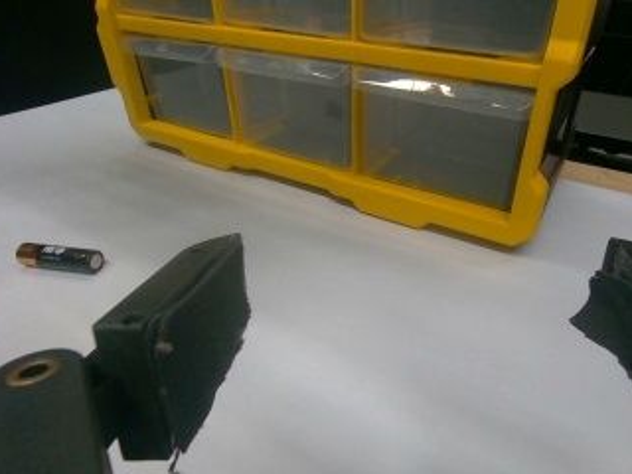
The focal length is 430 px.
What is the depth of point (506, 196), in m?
0.28
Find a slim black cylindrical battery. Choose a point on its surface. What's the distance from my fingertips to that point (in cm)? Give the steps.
Where the fingertips would meet: at (410, 261), depth ≈ 11.2 cm
Slim black cylindrical battery: at (40, 255), depth ≈ 25.8 cm
Forward = object depth − fingertip depth = 25.8 − 11.2 = 14.6 cm
Right of the fingertips ≈ -21.2 cm
Down from the fingertips ≈ 0.5 cm
Total distance = √(forward² + right² + down²) = √(14.6² + (-21.2)² + 0.5²) = 25.7 cm
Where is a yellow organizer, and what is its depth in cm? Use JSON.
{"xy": [378, 99], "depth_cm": 29.1}
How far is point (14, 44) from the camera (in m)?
0.82
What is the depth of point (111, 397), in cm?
6.5
